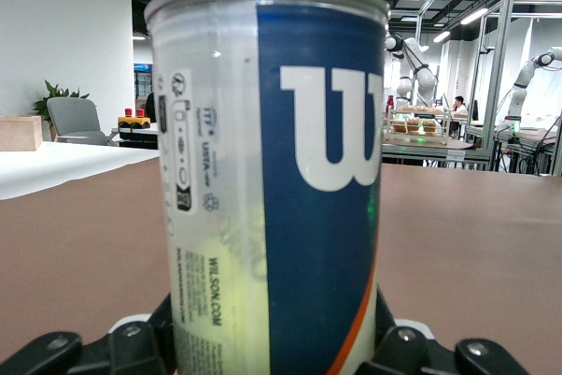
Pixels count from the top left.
Q1. How far away from the fingertips is the can located at <268, 64>?
A1. 11.9 centimeters.

